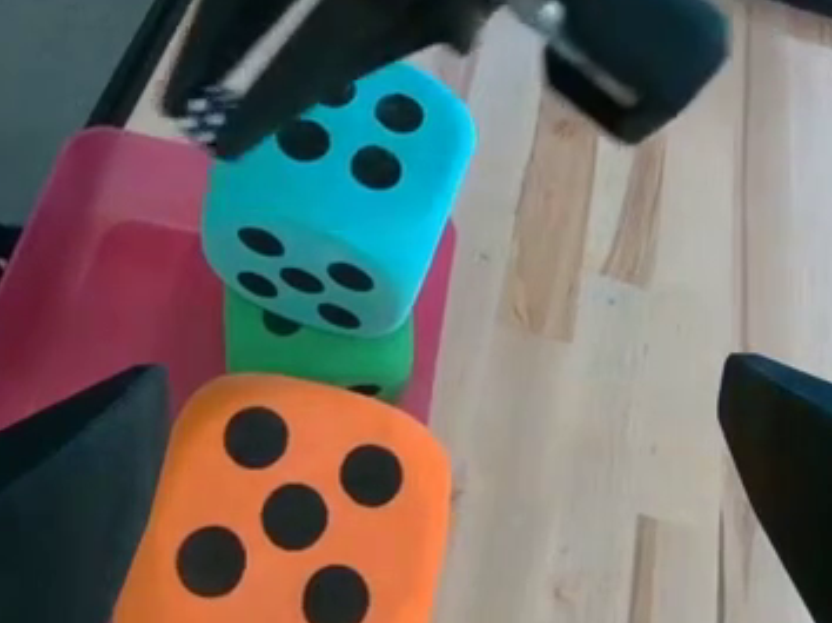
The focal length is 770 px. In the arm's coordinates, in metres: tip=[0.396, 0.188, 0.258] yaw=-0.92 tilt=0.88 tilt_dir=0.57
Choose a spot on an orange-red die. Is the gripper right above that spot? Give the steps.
Orange-red die: pixel (290, 525)
Where the gripper would land: (393, 542)
Gap right in the picture: about -0.028 m
Gap up in the picture: about 0.003 m
Picture right, in the arm's axes = (cos(yaw), sin(yaw)) = (cos(-0.92), sin(-0.92)) = (0.606, -0.796)
Picture up, in the arm's axes = (-sin(yaw), cos(yaw)) = (0.796, 0.606)
Move = gap right * picture right + gap up * picture up = -0.028 * (0.606, -0.796) + 0.003 * (0.796, 0.606) = (-0.015, 0.024) m
Target = tip + move = (0.396, 0.188) + (-0.015, 0.024) = (0.381, 0.212) m
Distance to move = sqrt((-0.015)^2 + 0.024^2) = 0.028 m
Lined up (within 0.02 m)? 0.028 >= 0.02, so no
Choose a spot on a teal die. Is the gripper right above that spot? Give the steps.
Teal die: pixel (344, 208)
Where the gripper would land: (393, 542)
Gap right in the picture: about -0.017 m
Gap up in the picture: about 0.101 m
Picture right, in the arm's axes = (cos(yaw), sin(yaw)) = (cos(-0.92), sin(-0.92)) = (0.606, -0.796)
Picture up, in the arm's axes = (-sin(yaw), cos(yaw)) = (0.796, 0.606)
Move = gap right * picture right + gap up * picture up = -0.017 * (0.606, -0.796) + 0.101 * (0.796, 0.606) = (0.070, 0.075) m
Target = tip + move = (0.396, 0.188) + (0.070, 0.075) = (0.466, 0.263) m
Distance to move = sqrt(0.070^2 + 0.075^2) = 0.103 m
Lined up (within 0.02 m)? 0.103 >= 0.02, so no
